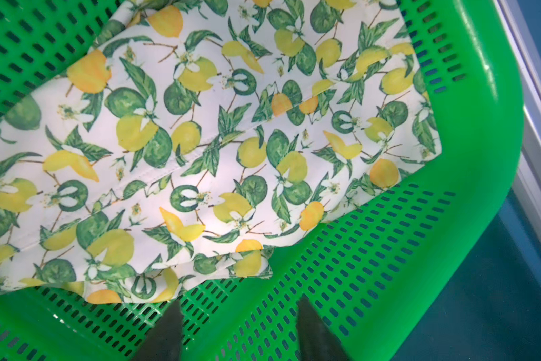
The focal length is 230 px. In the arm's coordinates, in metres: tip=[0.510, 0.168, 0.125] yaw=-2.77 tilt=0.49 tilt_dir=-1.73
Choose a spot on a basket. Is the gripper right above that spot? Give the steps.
Basket: pixel (6, 25)
Spot straight below the gripper: (213, 232)
Offset right in the image ≈ -0.114 m
Offset up in the image ≈ 0.121 m
Image right, in the arm's axes = (cos(yaw), sin(yaw)) = (cos(-2.77), sin(-2.77)) = (-0.932, -0.363)
Image up, in the arm's axes = (-sin(yaw), cos(yaw)) = (0.363, -0.932)
Move = offset right × image right + offset up × image up = -0.114 × (-0.932, -0.363) + 0.121 × (0.363, -0.932) = (0.150, -0.071) m
Target = tip + move = (0.510, 0.168) + (0.150, -0.071) = (0.660, 0.097) m
Length of the move = √(0.150² + (-0.071)²) = 0.166 m
Lined up (within 0.02 m)? 0.166 ≥ 0.02, so no
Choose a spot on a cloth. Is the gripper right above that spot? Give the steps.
Cloth: pixel (246, 114)
Spot straight below the gripper: (213, 232)
Offset right in the image ≈ 0.023 m
Offset up in the image ≈ 0.081 m
Image right, in the arm's axes = (cos(yaw), sin(yaw)) = (cos(-2.77), sin(-2.77)) = (-0.932, -0.363)
Image up, in the arm's axes = (-sin(yaw), cos(yaw)) = (0.363, -0.932)
Move = offset right × image right + offset up × image up = 0.023 × (-0.932, -0.363) + 0.081 × (0.363, -0.932) = (0.008, -0.084) m
Target = tip + move = (0.510, 0.168) + (0.008, -0.084) = (0.518, 0.084) m
Length of the move = √(0.008² + (-0.084)²) = 0.084 m
Lined up (within 0.02 m)? 0.084 ≥ 0.02, so no
